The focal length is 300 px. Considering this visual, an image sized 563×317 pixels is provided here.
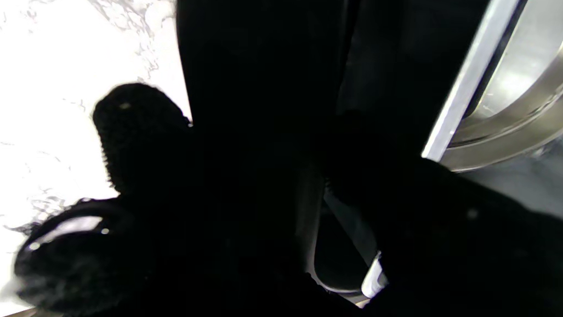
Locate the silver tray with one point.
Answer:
(477,62)

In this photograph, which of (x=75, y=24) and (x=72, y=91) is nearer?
(x=75, y=24)

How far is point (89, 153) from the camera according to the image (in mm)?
284

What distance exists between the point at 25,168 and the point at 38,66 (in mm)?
114

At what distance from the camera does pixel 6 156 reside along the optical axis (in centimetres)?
25.3

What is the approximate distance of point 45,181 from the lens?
0.290 metres

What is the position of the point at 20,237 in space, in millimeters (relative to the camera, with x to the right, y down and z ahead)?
(-298, 91, 342)

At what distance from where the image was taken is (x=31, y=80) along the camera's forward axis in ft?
0.701

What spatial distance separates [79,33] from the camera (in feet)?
0.662

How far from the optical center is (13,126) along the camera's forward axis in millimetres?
236

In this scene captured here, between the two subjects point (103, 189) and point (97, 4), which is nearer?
point (97, 4)

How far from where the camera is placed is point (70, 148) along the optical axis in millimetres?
271

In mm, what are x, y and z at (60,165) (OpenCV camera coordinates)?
(-207, 6, 282)

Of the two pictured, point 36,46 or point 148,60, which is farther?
point 148,60

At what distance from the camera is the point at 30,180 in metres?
0.282

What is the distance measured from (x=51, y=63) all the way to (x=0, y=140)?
0.290 ft

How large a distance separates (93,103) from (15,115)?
0.177 feet

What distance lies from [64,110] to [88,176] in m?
0.089
